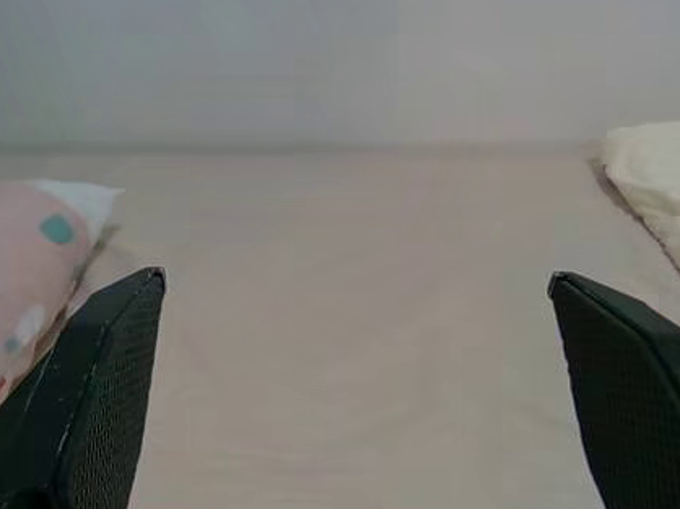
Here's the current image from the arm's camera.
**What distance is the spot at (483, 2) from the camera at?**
Estimated at 0.898 meters.

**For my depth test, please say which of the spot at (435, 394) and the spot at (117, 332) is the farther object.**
That's the spot at (435, 394).

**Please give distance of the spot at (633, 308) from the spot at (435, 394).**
Around 0.545 meters, point to point.

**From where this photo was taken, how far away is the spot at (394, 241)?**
It's roughly 0.820 meters from the lens.

